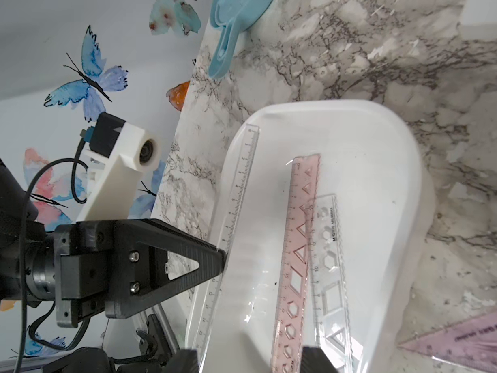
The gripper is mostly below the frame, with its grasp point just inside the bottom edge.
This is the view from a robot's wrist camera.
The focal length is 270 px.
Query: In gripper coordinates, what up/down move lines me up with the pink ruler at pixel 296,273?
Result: The up/down offset of the pink ruler at pixel 296,273 from the tool axis, in gripper coordinates, is 0.068 m down.
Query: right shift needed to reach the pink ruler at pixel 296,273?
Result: yes
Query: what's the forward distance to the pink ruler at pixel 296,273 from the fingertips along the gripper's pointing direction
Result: Ignoring sideways offset, the pink ruler at pixel 296,273 is ahead of the fingertips along the gripper's axis by 0.134 m.
